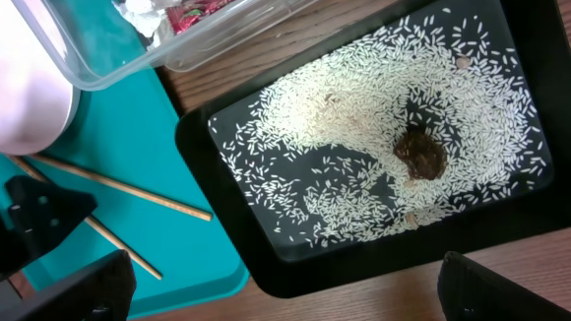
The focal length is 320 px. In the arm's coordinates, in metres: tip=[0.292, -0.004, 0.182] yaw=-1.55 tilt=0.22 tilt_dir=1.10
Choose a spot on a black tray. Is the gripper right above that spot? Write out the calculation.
Black tray: pixel (564, 205)
Spot straight below the gripper: (329, 123)
Gap right in the image ≈ 0.181 m
Gap up in the image ≈ -0.052 m
Image right, in the arm's axes = (cos(yaw), sin(yaw)) = (cos(-1.55), sin(-1.55)) = (0.021, -1.000)
Image up, in the arm's axes = (-sin(yaw), cos(yaw)) = (1.000, 0.021)
Move = gap right × image right + gap up × image up = 0.181 × (0.021, -1.000) + (-0.052) × (1.000, 0.021) = (-0.048, -0.182) m
New position = tip + move = (0.292, -0.004) + (-0.048, -0.182) = (0.244, -0.186) m
Distance to move = √((-0.048)² + (-0.182)²) = 0.188 m
Lined up (within 0.02 m)? 0.188 ≥ 0.02, so no
